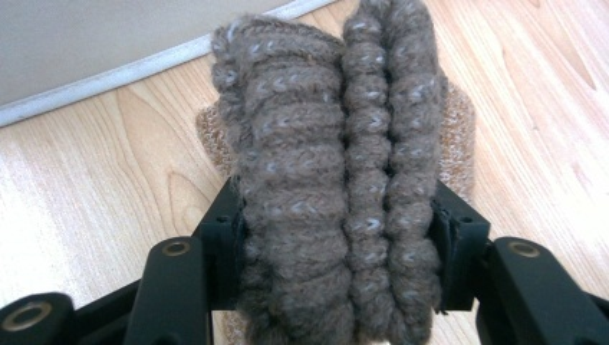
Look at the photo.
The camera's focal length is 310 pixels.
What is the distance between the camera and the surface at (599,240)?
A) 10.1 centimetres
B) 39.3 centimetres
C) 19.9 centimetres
C
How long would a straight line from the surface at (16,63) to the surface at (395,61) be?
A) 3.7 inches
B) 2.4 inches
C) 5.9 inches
C
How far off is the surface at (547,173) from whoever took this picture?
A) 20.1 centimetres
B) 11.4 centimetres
A
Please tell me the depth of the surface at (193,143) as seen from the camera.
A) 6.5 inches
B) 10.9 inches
A
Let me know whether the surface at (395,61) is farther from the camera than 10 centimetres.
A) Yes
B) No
B
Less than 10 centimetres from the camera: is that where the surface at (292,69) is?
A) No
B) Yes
B
